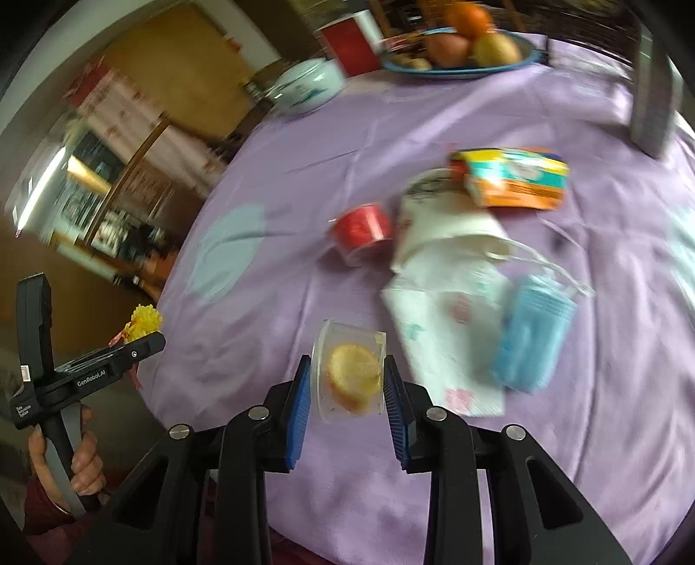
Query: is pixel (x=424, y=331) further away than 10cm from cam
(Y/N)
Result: Y
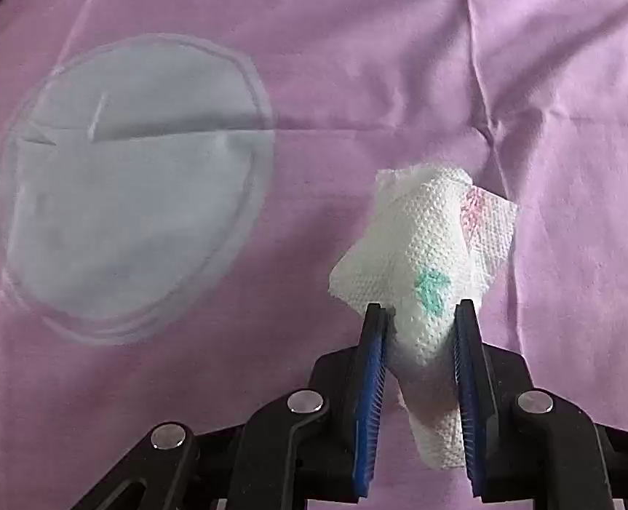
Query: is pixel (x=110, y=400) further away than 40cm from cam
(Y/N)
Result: N
